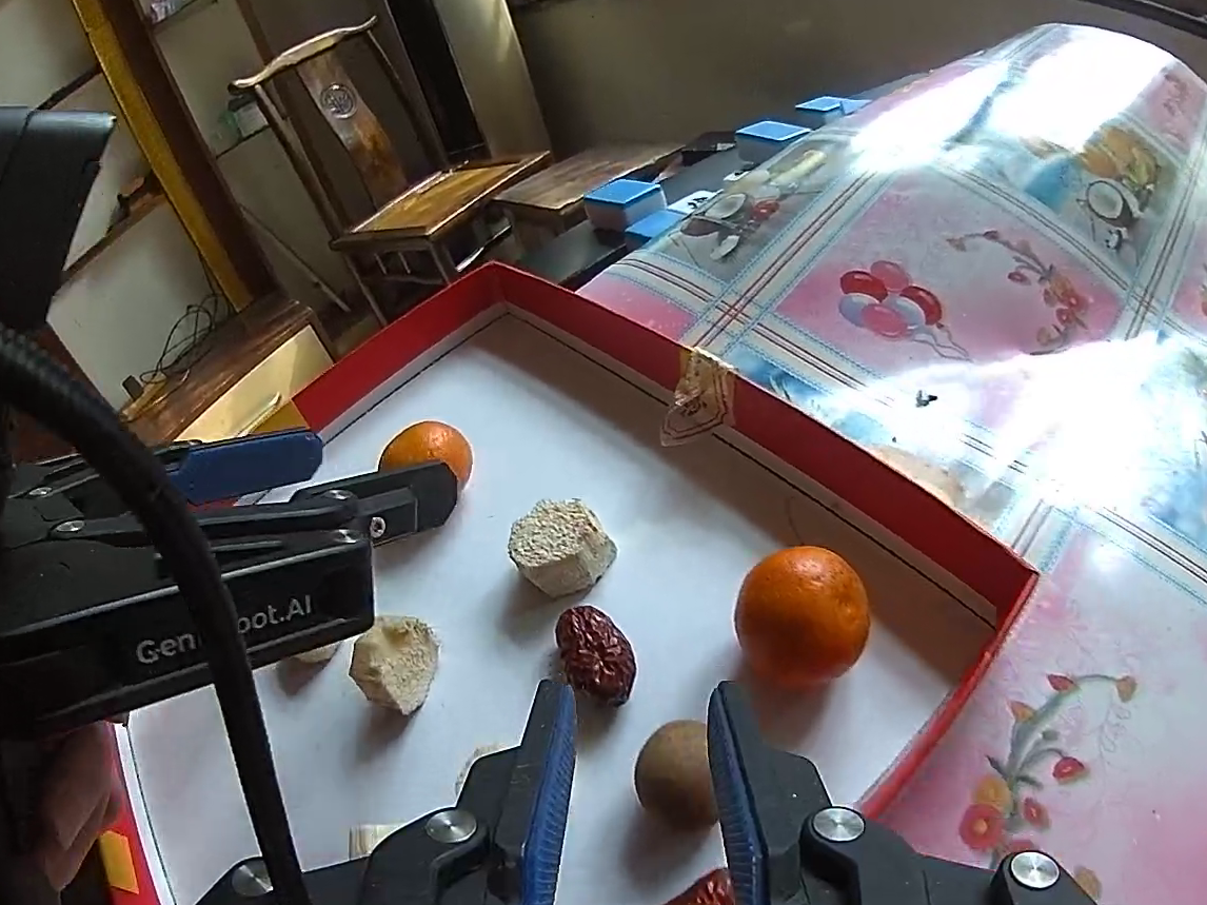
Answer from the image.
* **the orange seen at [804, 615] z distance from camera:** 6 in
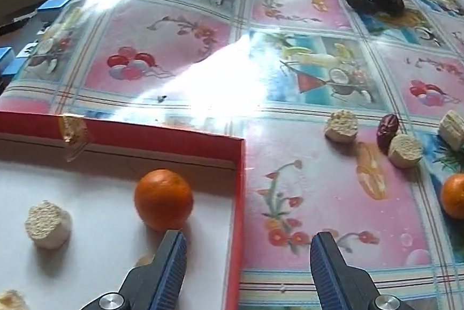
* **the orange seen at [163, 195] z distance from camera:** 7 in
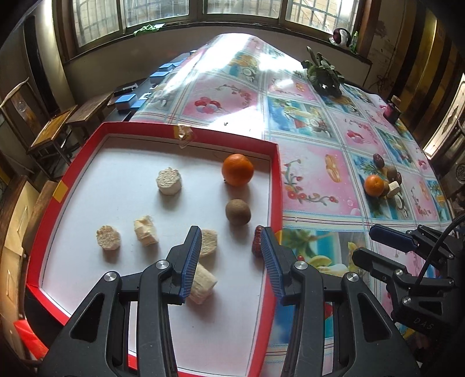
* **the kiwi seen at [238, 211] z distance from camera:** 6 in
